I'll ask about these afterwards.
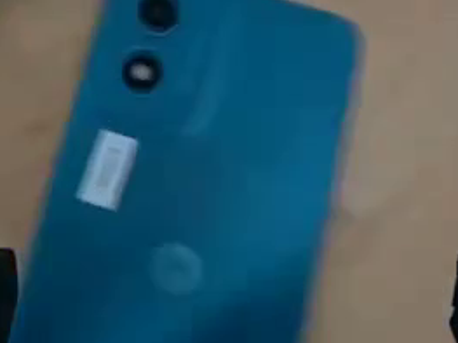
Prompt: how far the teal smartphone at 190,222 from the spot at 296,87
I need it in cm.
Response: about 4.9 centimetres

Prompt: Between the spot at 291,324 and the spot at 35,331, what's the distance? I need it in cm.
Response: about 6.7 centimetres

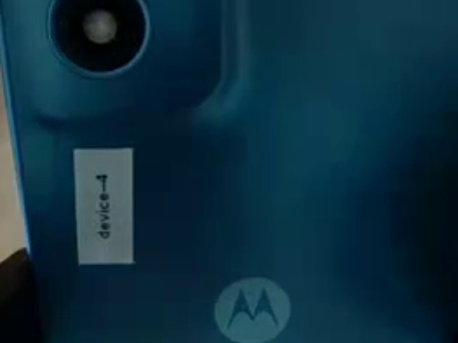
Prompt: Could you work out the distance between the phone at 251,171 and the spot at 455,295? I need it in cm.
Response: about 3.7 centimetres

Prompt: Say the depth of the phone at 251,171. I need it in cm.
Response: about 8.4 centimetres

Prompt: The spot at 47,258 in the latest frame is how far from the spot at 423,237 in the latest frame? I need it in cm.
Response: about 5.8 centimetres

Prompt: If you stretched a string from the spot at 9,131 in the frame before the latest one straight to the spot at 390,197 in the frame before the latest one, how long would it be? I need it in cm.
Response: about 11.1 centimetres

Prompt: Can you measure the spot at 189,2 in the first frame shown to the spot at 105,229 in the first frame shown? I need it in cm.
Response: about 6.9 centimetres

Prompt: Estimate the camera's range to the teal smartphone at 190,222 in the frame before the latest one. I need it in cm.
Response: about 15.1 centimetres

